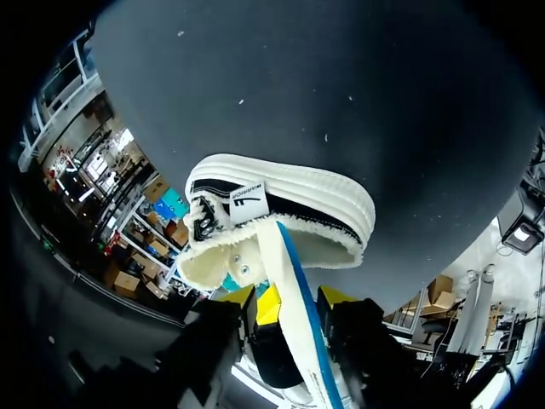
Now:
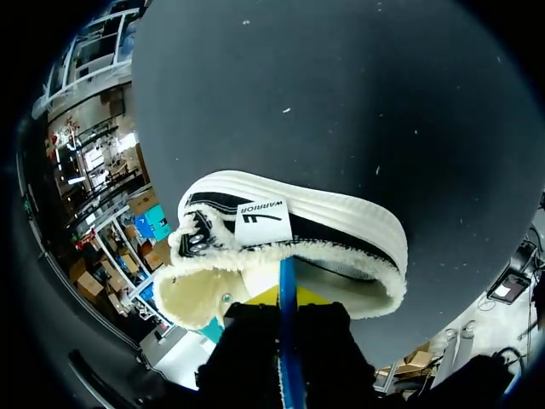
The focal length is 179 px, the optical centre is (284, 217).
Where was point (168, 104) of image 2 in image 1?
[148, 109]
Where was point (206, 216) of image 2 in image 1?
[209, 201]
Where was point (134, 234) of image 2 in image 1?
[157, 219]
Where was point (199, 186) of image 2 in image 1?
[197, 173]
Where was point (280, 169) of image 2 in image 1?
[255, 146]
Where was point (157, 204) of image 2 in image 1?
[169, 188]
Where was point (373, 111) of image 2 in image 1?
[313, 83]
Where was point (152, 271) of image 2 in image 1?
[181, 248]
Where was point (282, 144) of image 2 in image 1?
[249, 126]
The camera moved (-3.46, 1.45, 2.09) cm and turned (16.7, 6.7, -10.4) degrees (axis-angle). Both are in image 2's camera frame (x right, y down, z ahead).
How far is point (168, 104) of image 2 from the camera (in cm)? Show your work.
Match in image 1: (148, 109)
Lens distortion: too large to triangulate
Depth: about 18.5 cm
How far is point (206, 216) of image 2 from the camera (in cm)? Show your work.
Match in image 1: (209, 201)
Lens distortion: too large to triangulate
Depth: about 15.0 cm
